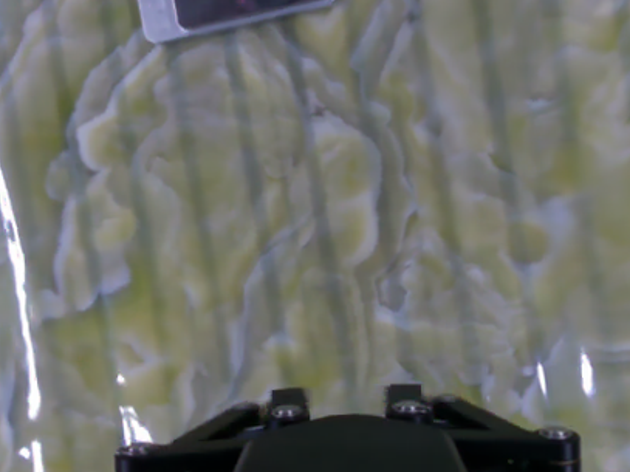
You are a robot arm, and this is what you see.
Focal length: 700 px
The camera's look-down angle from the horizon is 78 deg.
